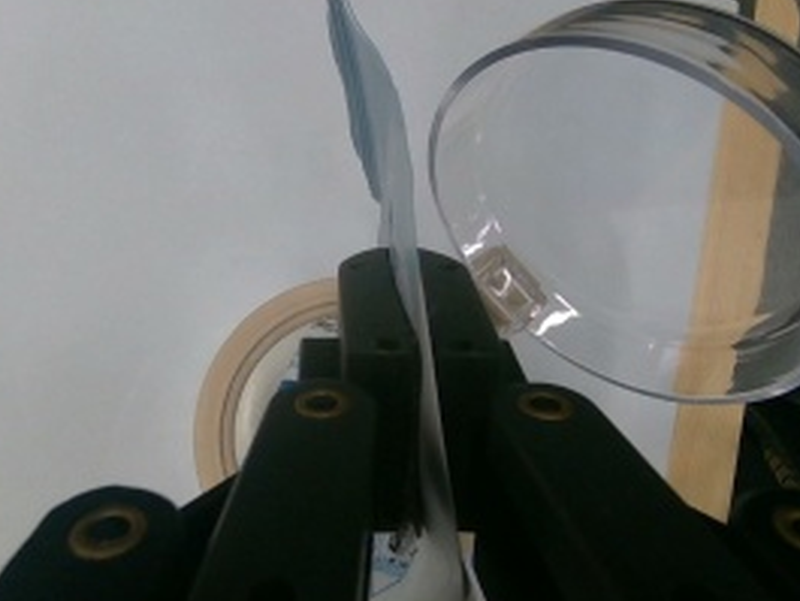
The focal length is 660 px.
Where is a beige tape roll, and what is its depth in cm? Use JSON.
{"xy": [240, 385], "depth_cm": 16.1}
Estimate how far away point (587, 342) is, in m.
0.15
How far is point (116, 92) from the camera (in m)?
0.26
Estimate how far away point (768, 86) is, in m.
0.09
